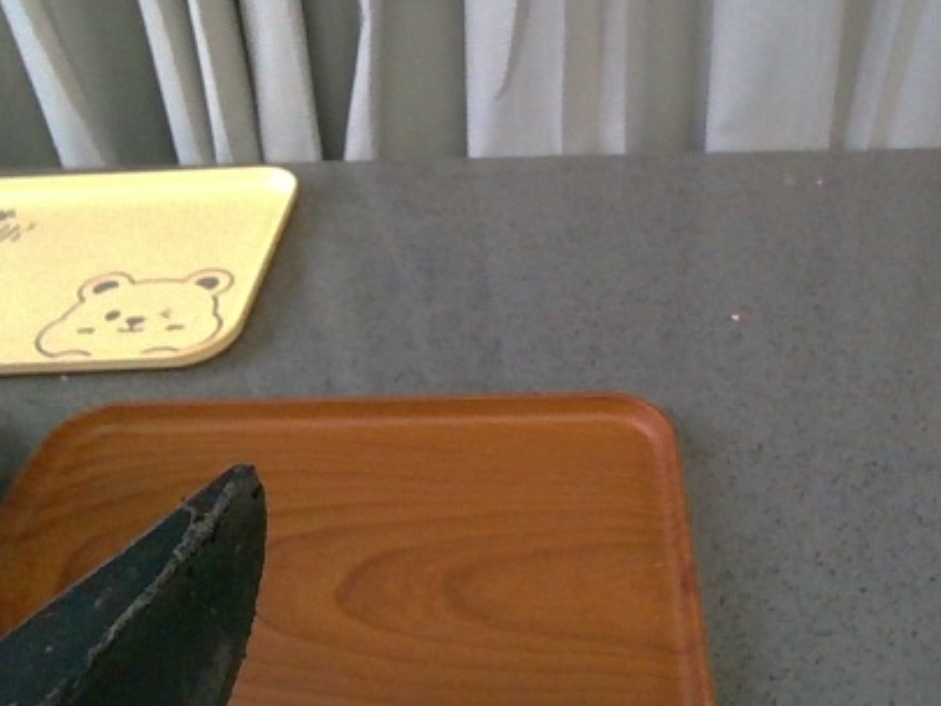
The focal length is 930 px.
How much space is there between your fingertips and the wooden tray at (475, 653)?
28.2 cm
